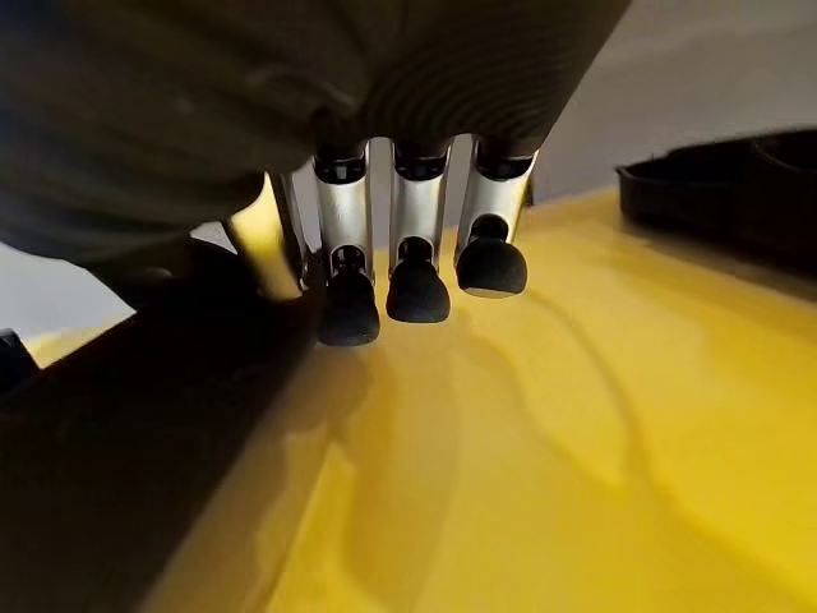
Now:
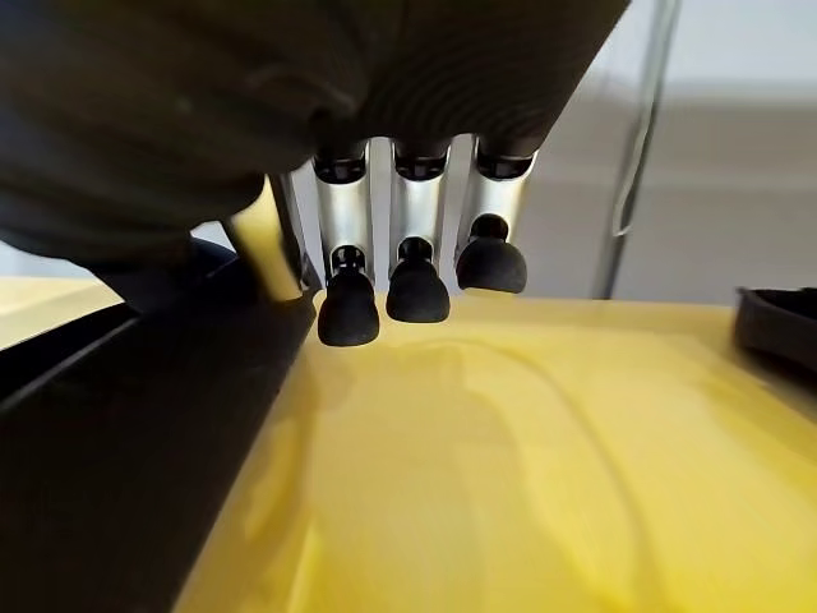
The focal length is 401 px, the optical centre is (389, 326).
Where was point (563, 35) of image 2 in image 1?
on the gripper
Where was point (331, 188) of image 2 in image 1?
on the gripper
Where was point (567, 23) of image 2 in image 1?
on the gripper
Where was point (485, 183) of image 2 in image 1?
on the gripper
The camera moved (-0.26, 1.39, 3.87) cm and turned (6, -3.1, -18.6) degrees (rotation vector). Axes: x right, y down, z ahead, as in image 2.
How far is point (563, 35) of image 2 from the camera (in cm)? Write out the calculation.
Same point in image 1: it moves with the camera, so can't triangulate
Estimated depth ≈ 6.3 cm
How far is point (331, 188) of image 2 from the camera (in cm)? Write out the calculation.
Same point in image 1: it moves with the camera, so can't triangulate
Estimated depth ≈ 10.3 cm
